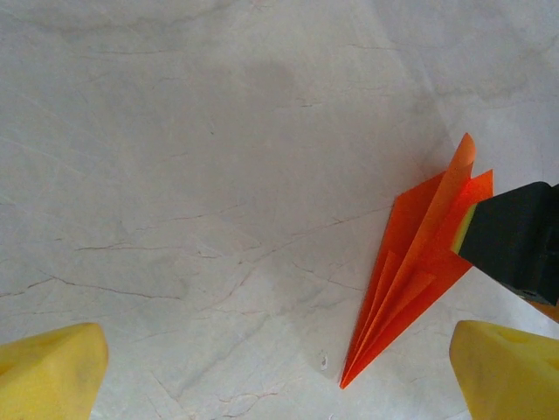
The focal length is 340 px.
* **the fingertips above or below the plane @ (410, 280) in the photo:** below
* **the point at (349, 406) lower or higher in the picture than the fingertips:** lower
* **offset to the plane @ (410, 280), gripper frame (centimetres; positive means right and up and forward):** (+10.2, -8.7, +14.0)
